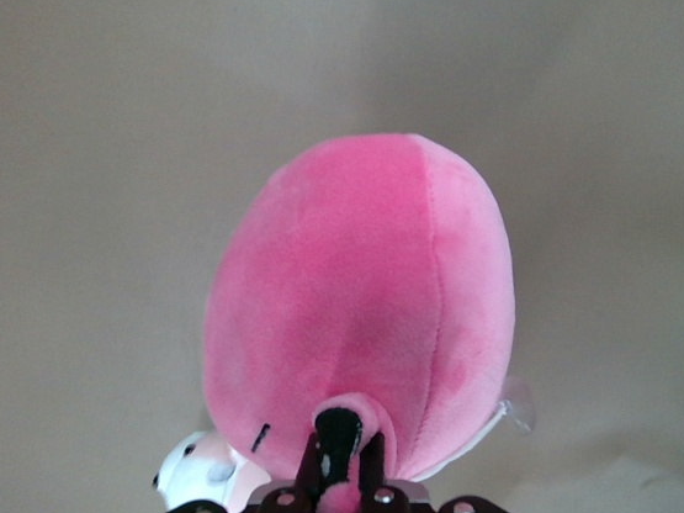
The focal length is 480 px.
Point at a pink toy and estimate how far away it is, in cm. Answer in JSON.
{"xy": [362, 295], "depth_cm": 15.7}
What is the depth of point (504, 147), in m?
0.463
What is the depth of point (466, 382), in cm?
16.7
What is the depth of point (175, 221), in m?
0.475
